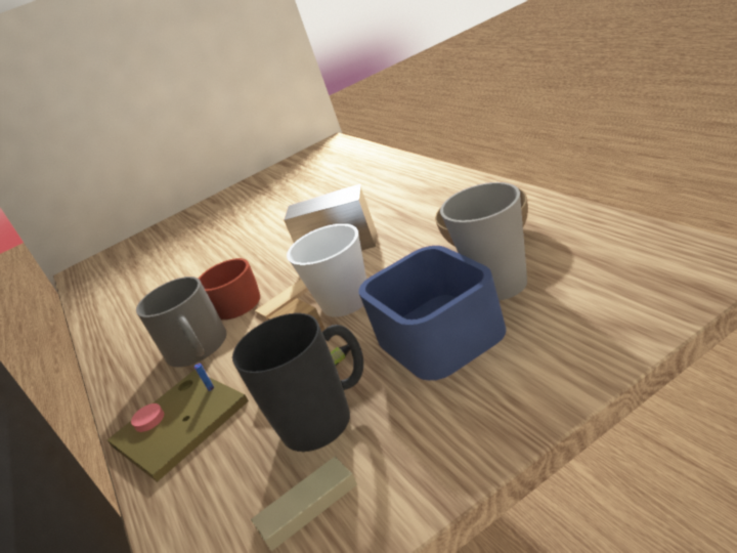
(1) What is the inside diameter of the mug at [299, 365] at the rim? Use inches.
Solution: 3.1 inches
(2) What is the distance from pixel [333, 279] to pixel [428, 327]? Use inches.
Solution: 7.0 inches
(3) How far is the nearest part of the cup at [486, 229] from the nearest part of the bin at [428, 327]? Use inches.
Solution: 0.2 inches
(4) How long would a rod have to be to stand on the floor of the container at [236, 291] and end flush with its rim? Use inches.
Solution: 1.9 inches
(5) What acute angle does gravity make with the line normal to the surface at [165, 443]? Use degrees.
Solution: 0°
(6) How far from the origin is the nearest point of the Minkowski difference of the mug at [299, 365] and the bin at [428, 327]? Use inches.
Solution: 1.4 inches
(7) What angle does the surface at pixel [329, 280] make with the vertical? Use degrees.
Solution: 9°
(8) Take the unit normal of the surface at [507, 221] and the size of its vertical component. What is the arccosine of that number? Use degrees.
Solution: 83°
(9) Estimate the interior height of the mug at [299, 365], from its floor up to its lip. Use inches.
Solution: 3.7 inches
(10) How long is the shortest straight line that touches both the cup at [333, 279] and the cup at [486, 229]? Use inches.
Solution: 4.2 inches
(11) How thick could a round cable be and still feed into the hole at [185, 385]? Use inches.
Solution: 0.7 inches
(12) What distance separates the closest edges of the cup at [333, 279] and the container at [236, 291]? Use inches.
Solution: 3.7 inches
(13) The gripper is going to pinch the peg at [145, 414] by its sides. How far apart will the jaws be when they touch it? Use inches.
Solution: 1.3 inches
